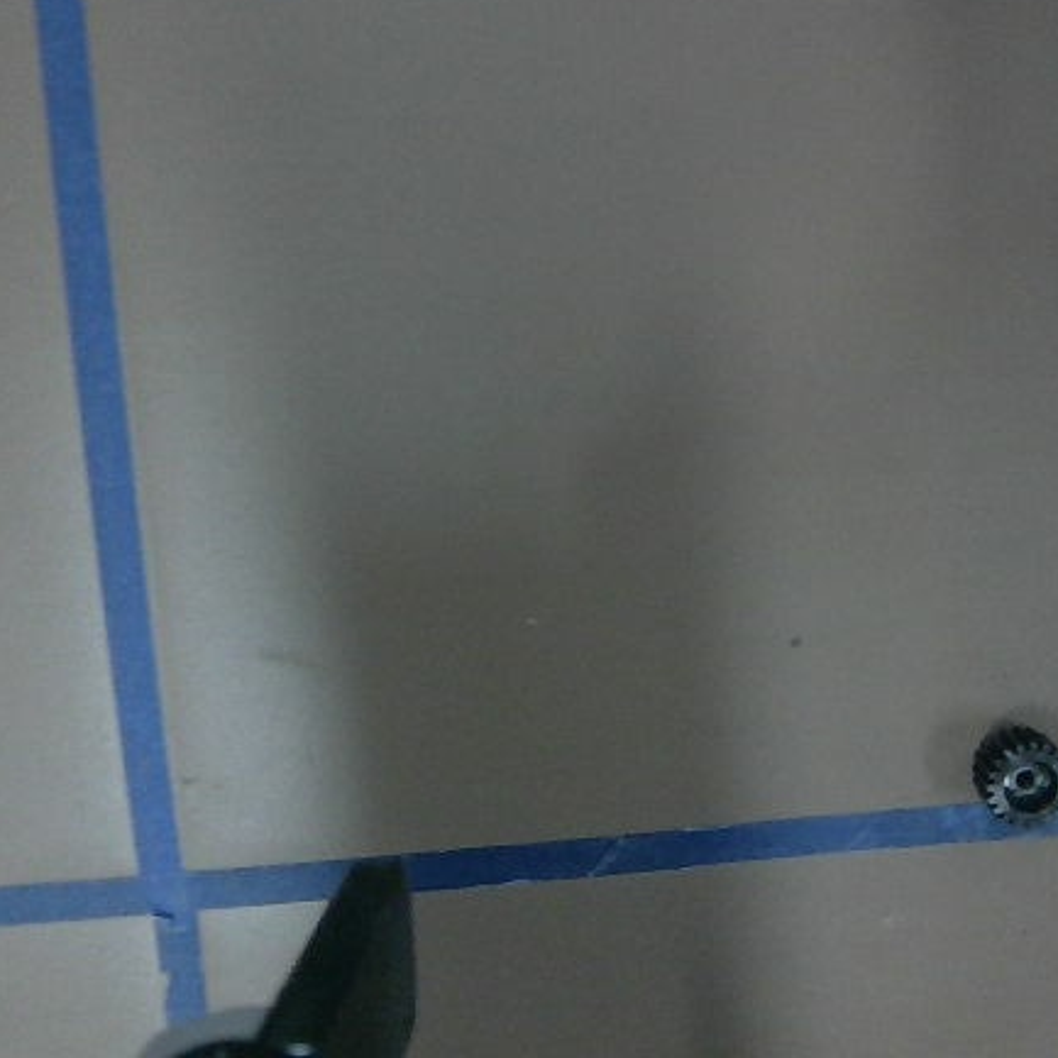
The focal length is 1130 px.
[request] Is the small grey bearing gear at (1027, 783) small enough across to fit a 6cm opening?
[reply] yes
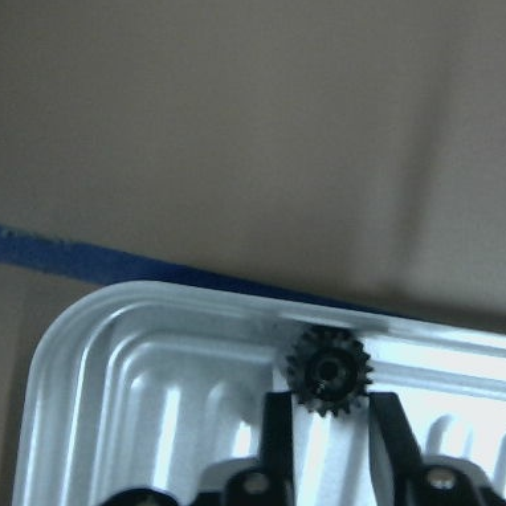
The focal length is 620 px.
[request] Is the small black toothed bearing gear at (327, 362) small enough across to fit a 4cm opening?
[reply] yes
